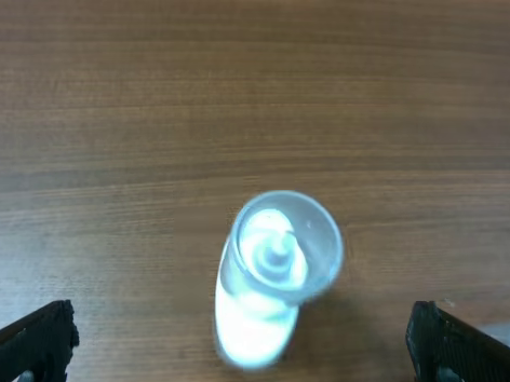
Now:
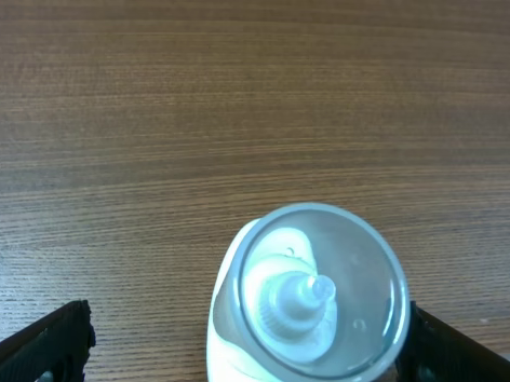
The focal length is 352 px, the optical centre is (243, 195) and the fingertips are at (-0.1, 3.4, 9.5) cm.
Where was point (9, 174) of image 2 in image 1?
[49, 174]
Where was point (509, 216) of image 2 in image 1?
[478, 215]
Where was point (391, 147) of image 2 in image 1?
[377, 154]
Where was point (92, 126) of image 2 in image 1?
[117, 134]
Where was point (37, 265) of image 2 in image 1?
[73, 250]
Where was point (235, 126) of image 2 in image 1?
[239, 135]
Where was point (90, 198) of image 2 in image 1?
[116, 194]
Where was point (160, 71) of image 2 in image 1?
[176, 86]
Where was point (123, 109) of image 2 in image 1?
[144, 119]
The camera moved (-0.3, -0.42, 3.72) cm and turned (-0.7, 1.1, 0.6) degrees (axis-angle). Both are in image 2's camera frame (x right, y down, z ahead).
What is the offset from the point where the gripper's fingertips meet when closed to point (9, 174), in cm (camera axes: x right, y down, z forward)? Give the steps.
In image 1: (49, 174)
Lens distortion: small
With the camera's turn undone = (49, 174) rotated by (0.7, -1.1, -0.6) degrees = (40, 172)
Shift in x = 40 - 9 = 31 px
Pixels from centre = 40 - 243 = -203 px
Depth = (focal length * move right - pixels from centre * move ahead) / shift = (352 * (-0.3) - (-203) * 3.72) / 31 = (-105.6 - (-755.16)) / 31 = 649.56 / 31 = 21.0 cm
Right of the camera ≈ -14.2 cm
Down from the camera ≈ -1.3 cm
Offset = (right, down, depth) - fingertips = (-14.2, -1.3, 21.0) - (-0.1, 3.4, 9.5) = (-14.1, -4.7, 11.5) cm
If I closed now, would that point be between the fingertips? no
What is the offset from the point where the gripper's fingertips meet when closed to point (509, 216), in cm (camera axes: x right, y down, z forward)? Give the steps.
In image 1: (478, 215)
Lens distortion: small
With the camera's turn undone = (478, 215) rotated by (0.7, -1.1, -0.6) degrees = (468, 208)
Shift in x = 468 - 509 = -41 px
Pixels from centre = 468 - 243 = 225 px
Depth = (focal length * move right - pixels from centre * move ahead) / shift = (352 * (-0.3) - 225 * 3.72) / (-41) = (-105.6 - 837) / (-41) = -942.6 / (-41) = 23.0 cm
Right of the camera ≈ 17.6 cm
Down from the camera ≈ 1.4 cm
Offset = (right, down, depth) - fingertips = (17.6, 1.4, 23.0) - (-0.1, 3.4, 9.5) = (17.7, -2.0, 13.5) cm
If I closed now, would that point be between the fingertips? no
